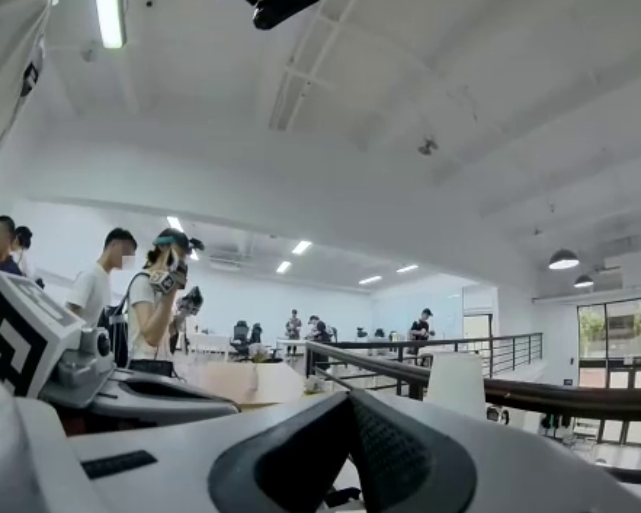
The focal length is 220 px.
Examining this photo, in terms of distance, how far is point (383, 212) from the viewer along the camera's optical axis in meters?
2.987

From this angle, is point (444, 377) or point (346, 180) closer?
point (444, 377)

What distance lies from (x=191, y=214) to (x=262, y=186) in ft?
2.724

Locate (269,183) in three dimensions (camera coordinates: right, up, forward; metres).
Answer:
(-0.598, 0.849, 2.528)

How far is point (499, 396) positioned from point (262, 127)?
3.265 metres

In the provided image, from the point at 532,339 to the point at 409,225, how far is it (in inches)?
201.51

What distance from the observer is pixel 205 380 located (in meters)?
1.306

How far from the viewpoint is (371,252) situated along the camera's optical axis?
2.926 m

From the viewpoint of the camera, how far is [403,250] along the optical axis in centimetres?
301.1

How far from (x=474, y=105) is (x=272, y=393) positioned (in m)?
3.445

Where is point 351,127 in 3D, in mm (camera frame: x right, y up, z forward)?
(350, 1665, 2614)

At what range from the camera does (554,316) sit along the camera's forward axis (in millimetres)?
3816

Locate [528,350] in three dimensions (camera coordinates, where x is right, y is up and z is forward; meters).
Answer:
(5.383, -2.345, 3.811)

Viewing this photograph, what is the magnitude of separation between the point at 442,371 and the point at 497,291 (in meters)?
4.984

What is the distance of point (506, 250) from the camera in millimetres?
3828

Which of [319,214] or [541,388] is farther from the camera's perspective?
[319,214]

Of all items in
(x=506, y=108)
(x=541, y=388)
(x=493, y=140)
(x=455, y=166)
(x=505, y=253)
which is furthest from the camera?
(x=505, y=253)

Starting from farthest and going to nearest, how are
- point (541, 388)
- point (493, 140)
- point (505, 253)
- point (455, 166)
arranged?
point (505, 253) > point (455, 166) > point (493, 140) > point (541, 388)

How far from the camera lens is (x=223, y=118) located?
2493 millimetres

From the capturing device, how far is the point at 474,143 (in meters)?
2.395

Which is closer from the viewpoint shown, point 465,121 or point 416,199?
point 465,121

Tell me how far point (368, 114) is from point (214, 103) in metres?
1.836

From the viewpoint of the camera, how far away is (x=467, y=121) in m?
2.151
